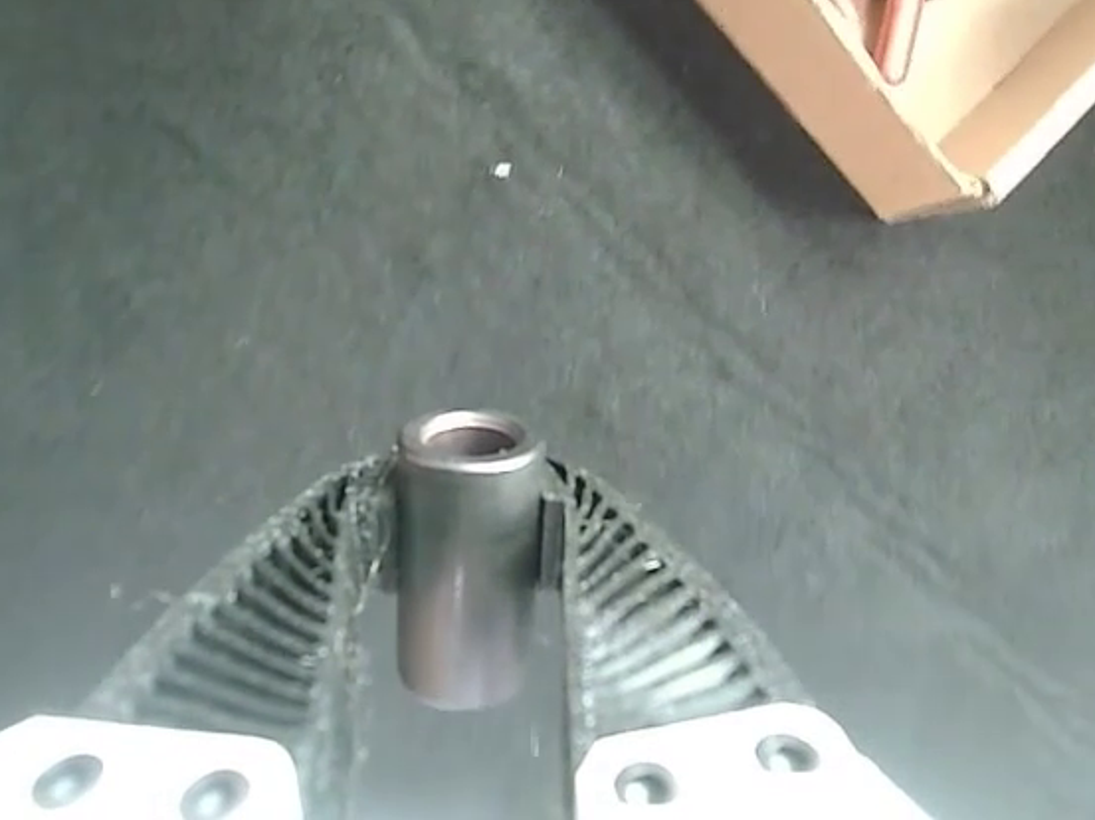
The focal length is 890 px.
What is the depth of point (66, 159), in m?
0.21
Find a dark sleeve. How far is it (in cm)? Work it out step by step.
Location: (470, 545)
Endpoints: (470, 410), (470, 710)
Size in the image = 710 − 410 = 300 px
Real size ≈ 4.2 cm
Depth = focal length × real size / size in the image = 890 × 4.2 / 300 = 12.5 cm
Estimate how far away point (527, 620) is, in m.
0.13
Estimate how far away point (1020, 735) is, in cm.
26.3
